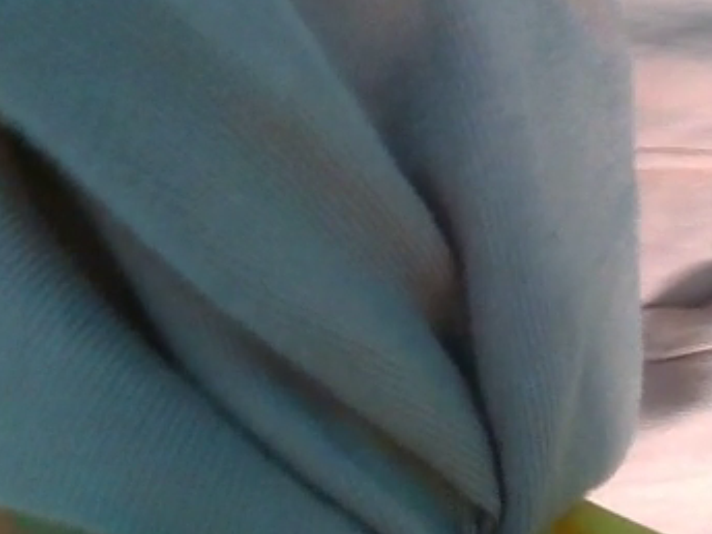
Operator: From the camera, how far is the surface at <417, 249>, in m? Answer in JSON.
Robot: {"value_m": 0.085}
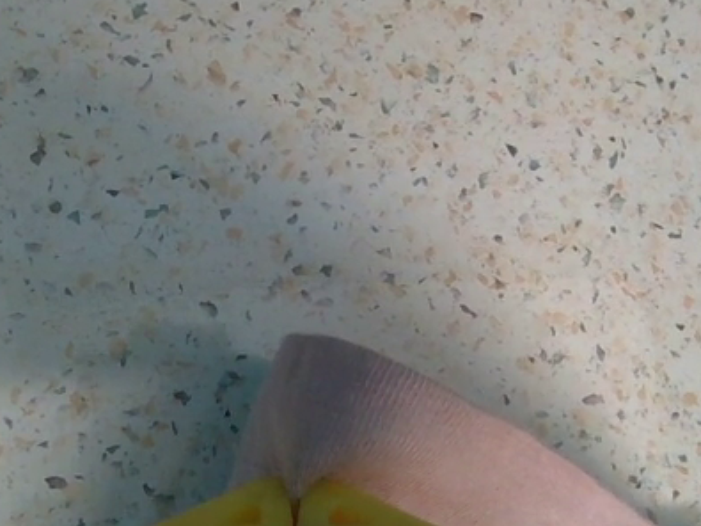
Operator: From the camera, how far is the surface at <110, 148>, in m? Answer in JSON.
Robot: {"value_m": 0.139}
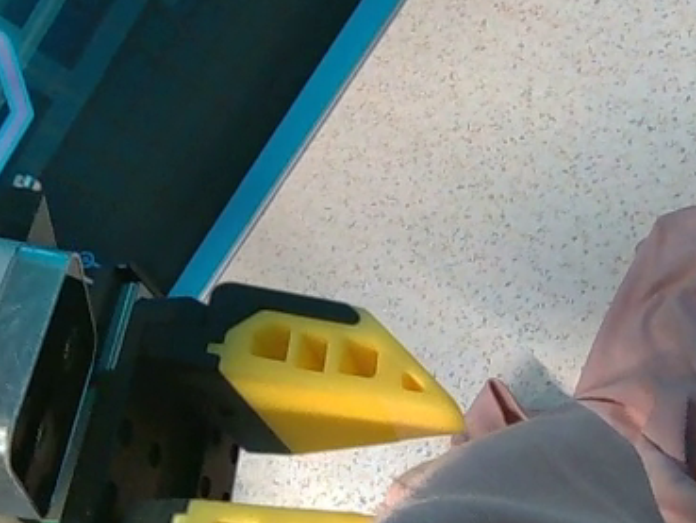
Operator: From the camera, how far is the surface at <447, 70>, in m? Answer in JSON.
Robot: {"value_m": 0.612}
